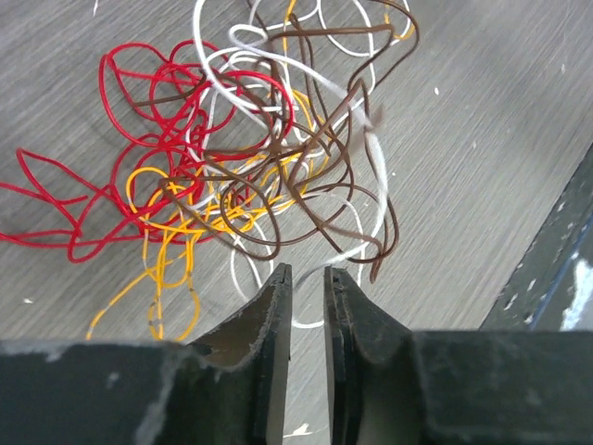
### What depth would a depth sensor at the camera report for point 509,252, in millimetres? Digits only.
374

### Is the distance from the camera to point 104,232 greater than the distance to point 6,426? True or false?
True

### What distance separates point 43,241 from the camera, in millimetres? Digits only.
205

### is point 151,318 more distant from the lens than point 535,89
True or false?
False

